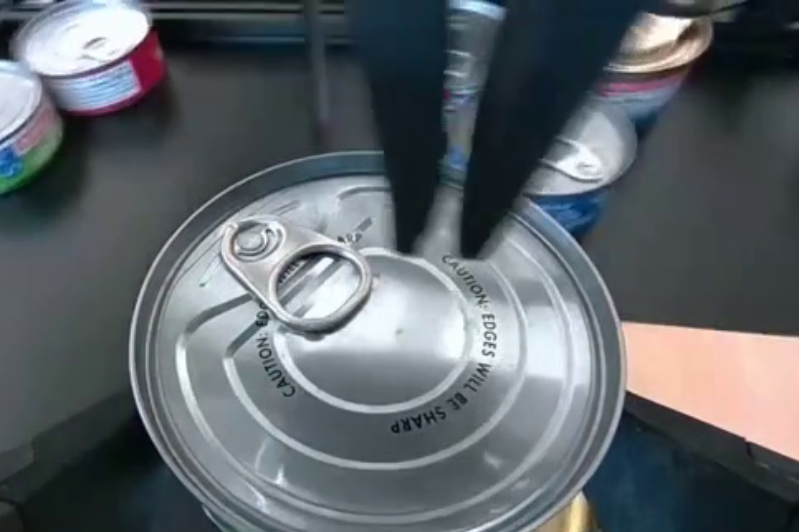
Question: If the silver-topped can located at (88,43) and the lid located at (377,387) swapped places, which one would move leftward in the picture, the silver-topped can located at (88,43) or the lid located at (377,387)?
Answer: the lid

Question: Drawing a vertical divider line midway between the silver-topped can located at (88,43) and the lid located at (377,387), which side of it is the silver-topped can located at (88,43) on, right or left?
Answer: left

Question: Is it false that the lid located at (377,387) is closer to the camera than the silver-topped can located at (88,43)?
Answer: no

